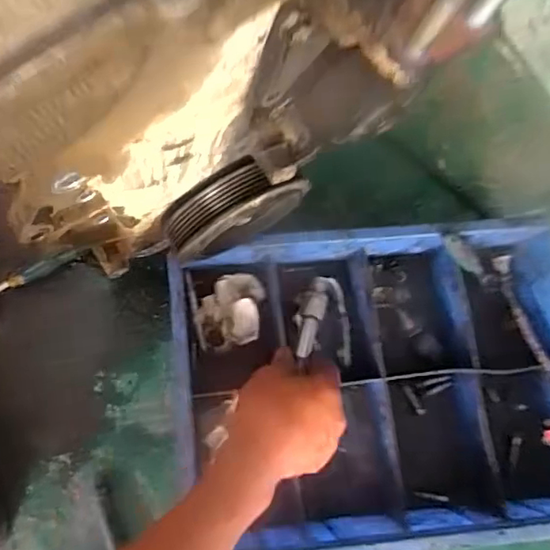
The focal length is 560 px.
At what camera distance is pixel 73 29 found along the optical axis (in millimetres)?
133

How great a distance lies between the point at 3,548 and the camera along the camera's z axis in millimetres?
585

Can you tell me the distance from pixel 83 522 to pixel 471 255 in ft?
1.707

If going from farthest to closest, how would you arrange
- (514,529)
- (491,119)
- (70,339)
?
(491,119)
(70,339)
(514,529)

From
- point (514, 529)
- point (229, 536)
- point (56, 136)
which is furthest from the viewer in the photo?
point (514, 529)

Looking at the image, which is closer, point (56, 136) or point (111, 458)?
point (56, 136)

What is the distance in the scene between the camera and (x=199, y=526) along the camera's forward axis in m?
0.350

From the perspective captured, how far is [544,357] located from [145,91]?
1.766ft

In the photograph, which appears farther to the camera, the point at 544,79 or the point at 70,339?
the point at 544,79

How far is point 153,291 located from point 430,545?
37.9 cm

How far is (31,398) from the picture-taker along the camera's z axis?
0.623 m

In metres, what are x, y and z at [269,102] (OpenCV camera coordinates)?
(-0.004, -0.118, 0.372)

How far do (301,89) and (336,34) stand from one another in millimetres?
108

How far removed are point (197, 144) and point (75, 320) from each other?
35.7 centimetres

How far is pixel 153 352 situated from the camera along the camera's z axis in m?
0.640

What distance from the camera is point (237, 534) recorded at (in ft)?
1.194

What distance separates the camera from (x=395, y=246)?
0.666 m

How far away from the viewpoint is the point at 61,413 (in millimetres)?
624

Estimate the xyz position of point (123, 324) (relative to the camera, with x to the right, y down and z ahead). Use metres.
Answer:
(-0.179, 0.058, 0.642)

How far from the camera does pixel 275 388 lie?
414mm

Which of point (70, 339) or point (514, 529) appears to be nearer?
point (514, 529)

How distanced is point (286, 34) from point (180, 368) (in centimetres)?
43.5

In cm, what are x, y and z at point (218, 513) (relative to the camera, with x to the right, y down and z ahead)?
(-3.7, 14.8, 35.8)
